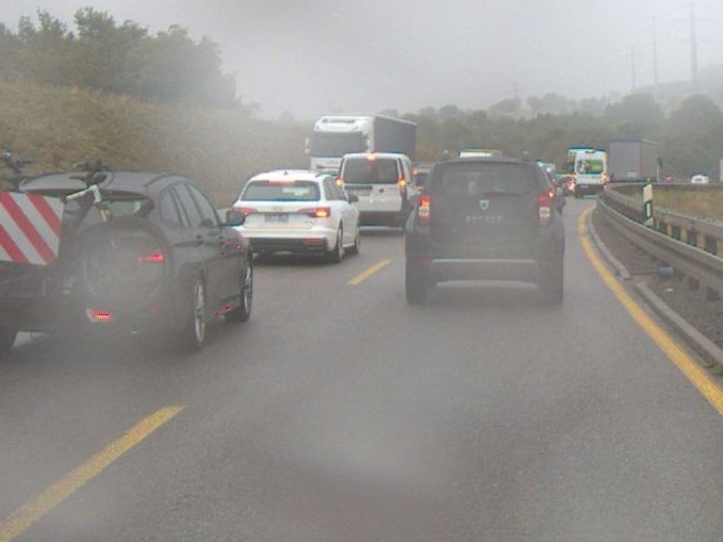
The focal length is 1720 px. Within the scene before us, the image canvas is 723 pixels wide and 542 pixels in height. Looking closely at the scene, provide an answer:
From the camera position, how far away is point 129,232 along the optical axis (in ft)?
42.5

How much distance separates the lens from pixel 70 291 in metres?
12.8

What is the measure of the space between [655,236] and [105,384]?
13.0 meters

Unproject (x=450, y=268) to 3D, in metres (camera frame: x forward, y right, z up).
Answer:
(18.74, 0.97, 0.02)

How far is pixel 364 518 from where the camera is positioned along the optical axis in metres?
7.63

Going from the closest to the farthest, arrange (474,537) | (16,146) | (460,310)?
(474,537) < (460,310) < (16,146)

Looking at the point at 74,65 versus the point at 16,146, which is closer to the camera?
the point at 74,65

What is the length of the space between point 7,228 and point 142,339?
1.27 meters

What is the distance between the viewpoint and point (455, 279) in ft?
61.3

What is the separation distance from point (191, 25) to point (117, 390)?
2648 mm

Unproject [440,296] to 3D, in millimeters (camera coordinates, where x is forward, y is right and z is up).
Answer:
(20299, 926, -286)

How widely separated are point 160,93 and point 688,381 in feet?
14.4

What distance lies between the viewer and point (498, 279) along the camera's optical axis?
19.2 m

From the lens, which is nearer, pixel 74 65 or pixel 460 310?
pixel 74 65

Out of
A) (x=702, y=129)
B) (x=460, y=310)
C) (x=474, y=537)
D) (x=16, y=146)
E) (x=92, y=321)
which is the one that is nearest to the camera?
(x=474, y=537)

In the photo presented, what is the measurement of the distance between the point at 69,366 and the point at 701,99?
1341 cm

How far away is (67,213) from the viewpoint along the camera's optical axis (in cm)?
1287

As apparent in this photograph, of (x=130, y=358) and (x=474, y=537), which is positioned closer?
(x=474, y=537)

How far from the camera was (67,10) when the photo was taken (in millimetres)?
12670

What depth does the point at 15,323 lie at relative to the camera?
1275cm

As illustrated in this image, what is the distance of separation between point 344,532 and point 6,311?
20.2ft

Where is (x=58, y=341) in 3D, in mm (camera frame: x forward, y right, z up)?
(12763, -2193, -482)

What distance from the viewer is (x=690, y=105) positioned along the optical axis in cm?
2404
